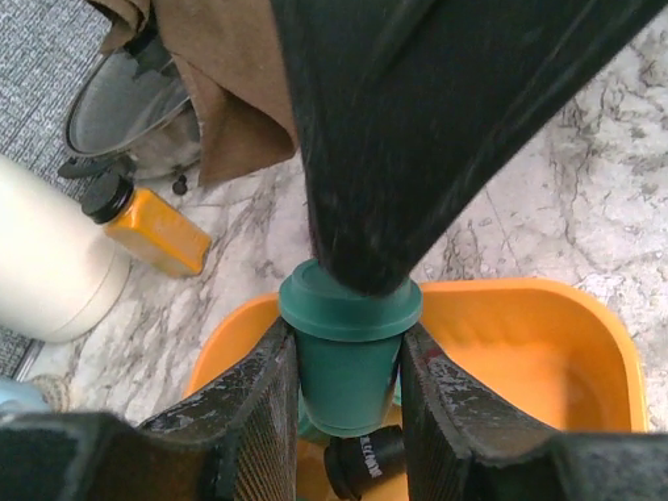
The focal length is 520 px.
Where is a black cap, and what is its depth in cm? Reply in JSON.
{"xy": [111, 191], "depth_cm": 39.9}
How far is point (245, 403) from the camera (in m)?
0.09
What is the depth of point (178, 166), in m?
0.54
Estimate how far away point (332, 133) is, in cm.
7.7
